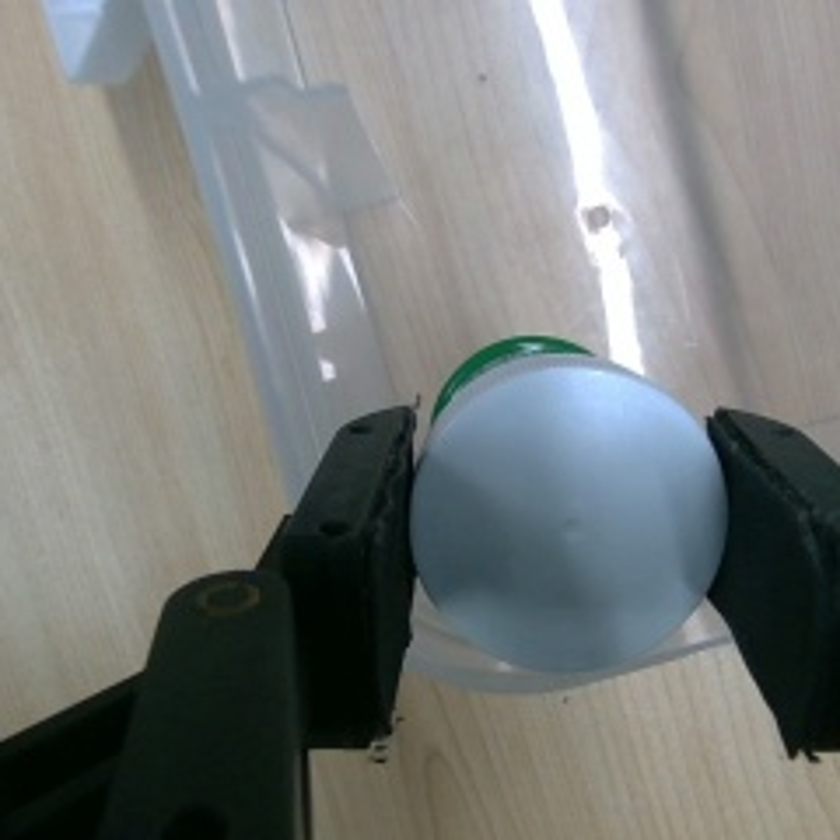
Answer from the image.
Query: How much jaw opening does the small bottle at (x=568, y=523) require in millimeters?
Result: 38 mm
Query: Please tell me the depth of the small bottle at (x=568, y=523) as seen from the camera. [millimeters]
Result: 89 mm
